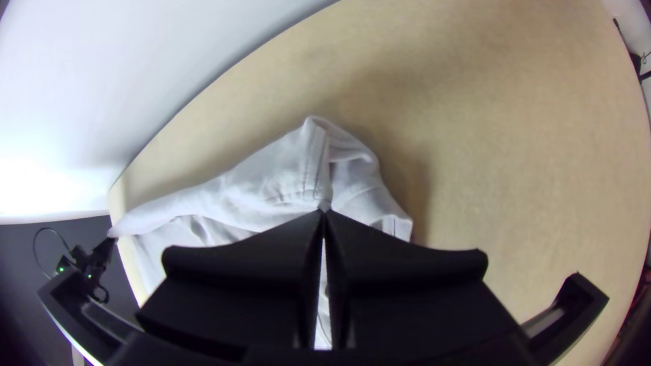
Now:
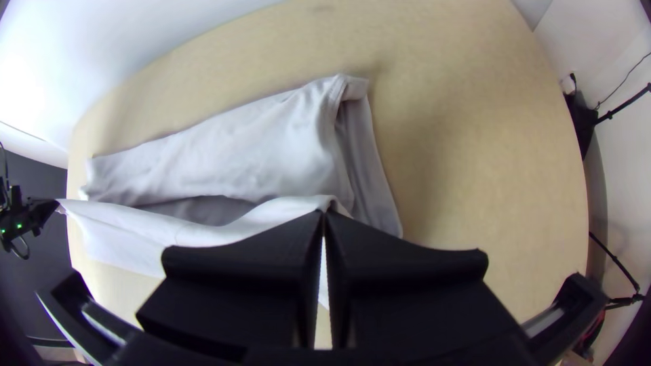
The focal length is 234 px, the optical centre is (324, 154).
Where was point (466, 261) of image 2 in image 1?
on the gripper
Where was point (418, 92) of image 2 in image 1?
[486, 215]
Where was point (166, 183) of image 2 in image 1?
hidden
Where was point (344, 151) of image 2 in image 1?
hidden
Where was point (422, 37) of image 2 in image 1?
[493, 96]
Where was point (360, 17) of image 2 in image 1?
[380, 64]
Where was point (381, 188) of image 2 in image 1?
hidden
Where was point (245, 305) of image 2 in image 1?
on the gripper
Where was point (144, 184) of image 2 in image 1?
hidden
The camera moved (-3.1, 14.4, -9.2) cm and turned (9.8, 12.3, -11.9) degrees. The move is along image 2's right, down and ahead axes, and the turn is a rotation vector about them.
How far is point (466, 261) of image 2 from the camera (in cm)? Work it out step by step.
Same point in image 1: it moves with the camera, so can't triangulate
Depth by eye ≈ 3.7 cm
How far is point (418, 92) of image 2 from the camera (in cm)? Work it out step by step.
Same point in image 1: (486, 215)
Lens distortion: too large to triangulate
Depth by eye ≈ 22.2 cm
